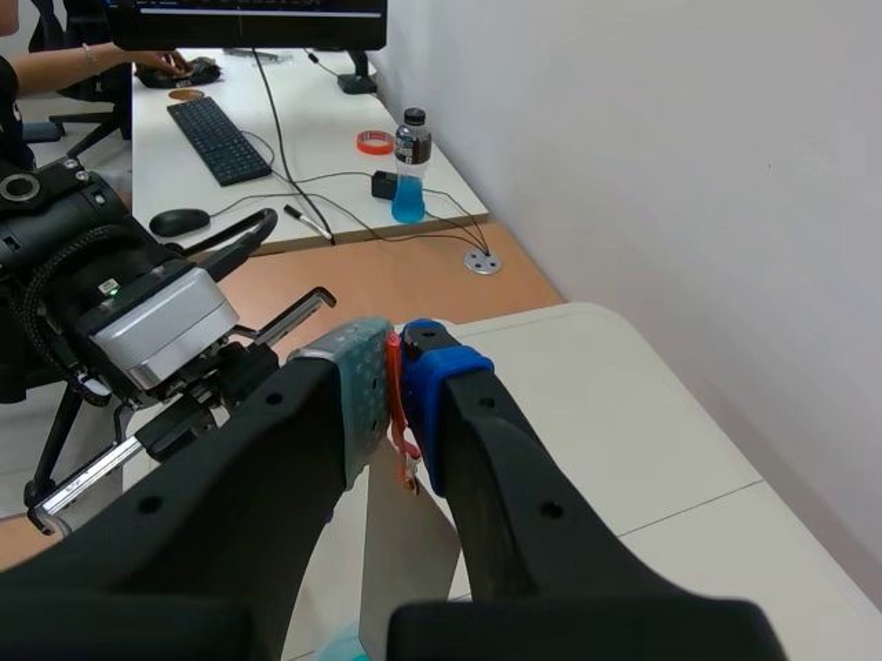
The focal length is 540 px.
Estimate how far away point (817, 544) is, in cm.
46.3
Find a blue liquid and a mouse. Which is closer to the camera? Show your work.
Blue liquid: at (408, 207), depth ≈ 109.6 cm
Mouse: at (172, 223), depth ≈ 98.3 cm
Compare the depths: 98.3 < 109.6
Answer: mouse
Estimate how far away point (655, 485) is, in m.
0.490
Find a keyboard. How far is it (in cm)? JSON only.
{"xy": [234, 161], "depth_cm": 116.6}
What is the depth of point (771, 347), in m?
0.624
